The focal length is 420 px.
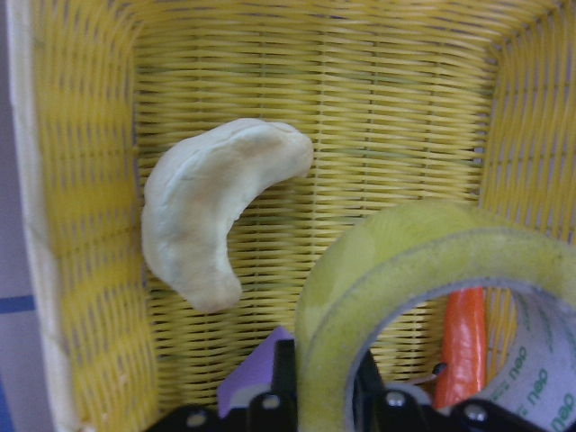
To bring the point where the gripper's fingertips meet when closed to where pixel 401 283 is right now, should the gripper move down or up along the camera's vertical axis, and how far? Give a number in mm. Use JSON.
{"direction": "up", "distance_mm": 39}

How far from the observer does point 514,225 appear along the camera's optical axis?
117mm

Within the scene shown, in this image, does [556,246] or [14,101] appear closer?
[556,246]

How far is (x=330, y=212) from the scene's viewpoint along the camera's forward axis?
0.266 meters

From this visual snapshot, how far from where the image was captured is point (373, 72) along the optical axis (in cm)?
25.0

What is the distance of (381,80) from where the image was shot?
25.2 centimetres

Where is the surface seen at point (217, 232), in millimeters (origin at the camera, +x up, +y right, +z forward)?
(-9, -38, 220)

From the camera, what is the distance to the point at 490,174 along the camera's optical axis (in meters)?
0.271

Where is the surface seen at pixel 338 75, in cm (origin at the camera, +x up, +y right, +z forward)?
(8.3, 2.9, 24.7)

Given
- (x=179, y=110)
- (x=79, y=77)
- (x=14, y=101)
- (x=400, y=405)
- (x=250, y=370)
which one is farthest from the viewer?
(x=250, y=370)

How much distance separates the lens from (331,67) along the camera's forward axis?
245mm

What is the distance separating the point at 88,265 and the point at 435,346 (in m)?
0.234

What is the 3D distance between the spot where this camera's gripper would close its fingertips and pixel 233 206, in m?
0.096

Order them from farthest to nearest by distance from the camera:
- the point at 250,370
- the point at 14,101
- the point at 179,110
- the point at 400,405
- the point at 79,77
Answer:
the point at 250,370 → the point at 179,110 → the point at 79,77 → the point at 14,101 → the point at 400,405

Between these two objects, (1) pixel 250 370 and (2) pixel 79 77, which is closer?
(2) pixel 79 77

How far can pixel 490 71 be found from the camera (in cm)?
26.2

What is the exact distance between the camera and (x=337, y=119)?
25.3 centimetres

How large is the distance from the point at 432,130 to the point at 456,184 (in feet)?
0.131

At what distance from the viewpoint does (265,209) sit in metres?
0.258

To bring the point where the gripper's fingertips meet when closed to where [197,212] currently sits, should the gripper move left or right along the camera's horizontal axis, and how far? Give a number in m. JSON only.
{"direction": "left", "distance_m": 0.058}

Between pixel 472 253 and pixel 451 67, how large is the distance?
184 mm

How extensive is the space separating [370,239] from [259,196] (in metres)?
0.135

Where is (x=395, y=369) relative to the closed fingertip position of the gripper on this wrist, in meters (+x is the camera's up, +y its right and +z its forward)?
(-0.052, 0.063, 0.138)

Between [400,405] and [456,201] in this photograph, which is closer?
[400,405]

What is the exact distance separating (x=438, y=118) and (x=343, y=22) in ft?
0.273

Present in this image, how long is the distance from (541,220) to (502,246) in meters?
0.151

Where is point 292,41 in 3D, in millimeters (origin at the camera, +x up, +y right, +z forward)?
(99, 2, 238)
